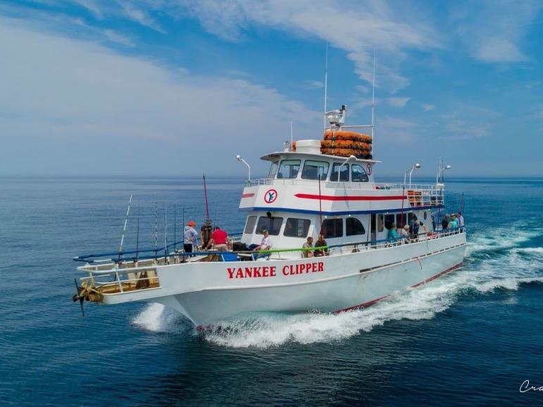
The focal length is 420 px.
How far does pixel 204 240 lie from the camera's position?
1485cm

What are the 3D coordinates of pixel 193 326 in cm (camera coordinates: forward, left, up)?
(1450, 262, -419)

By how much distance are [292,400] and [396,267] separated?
793cm

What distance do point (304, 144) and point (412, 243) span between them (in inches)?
246

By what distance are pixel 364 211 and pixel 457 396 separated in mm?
7688

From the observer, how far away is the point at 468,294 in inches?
702

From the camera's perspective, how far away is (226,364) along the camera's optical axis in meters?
11.8

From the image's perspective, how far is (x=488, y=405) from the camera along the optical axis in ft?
31.7

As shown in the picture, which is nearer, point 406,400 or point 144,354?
point 406,400

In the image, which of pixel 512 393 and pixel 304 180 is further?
pixel 304 180

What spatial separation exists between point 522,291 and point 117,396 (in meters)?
17.0

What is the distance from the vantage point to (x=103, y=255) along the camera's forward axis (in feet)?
39.3

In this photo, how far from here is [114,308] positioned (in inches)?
696

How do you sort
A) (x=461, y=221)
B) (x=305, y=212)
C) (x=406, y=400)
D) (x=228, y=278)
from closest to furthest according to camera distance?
1. (x=406, y=400)
2. (x=228, y=278)
3. (x=305, y=212)
4. (x=461, y=221)

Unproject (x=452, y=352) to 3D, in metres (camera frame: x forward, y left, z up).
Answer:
(12.37, -5.50, -4.53)

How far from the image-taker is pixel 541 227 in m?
35.8

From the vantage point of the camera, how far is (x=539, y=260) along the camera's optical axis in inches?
956

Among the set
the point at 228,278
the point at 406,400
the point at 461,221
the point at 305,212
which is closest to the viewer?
the point at 406,400

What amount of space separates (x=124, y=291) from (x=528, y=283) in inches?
718

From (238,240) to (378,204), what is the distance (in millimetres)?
6079

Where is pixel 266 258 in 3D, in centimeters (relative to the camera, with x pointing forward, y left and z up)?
(1324, 14, -171)

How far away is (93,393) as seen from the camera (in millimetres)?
10862

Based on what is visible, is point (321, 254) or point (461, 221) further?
point (461, 221)
